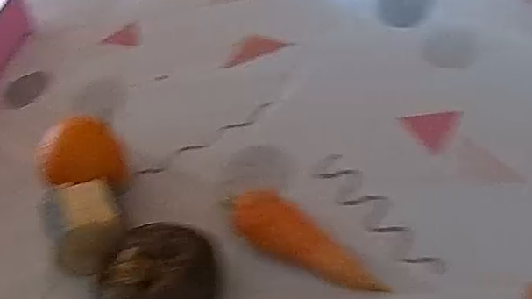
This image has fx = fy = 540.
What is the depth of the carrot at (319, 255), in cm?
19.7
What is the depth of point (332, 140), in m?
0.231
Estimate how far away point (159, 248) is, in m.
0.178
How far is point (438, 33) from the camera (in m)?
0.258
